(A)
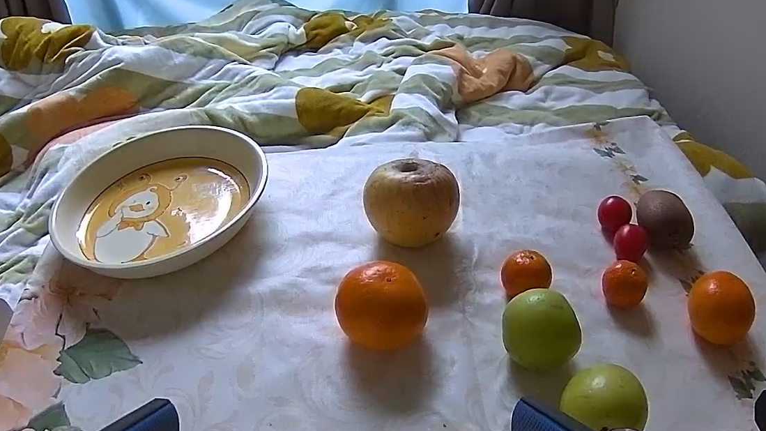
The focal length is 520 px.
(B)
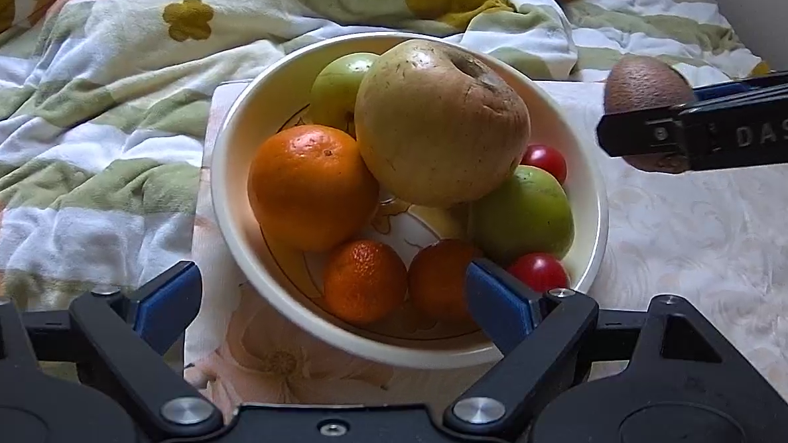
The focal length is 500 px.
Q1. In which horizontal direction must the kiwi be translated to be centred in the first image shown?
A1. Left.

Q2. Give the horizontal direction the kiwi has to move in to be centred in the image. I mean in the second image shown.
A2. Left.

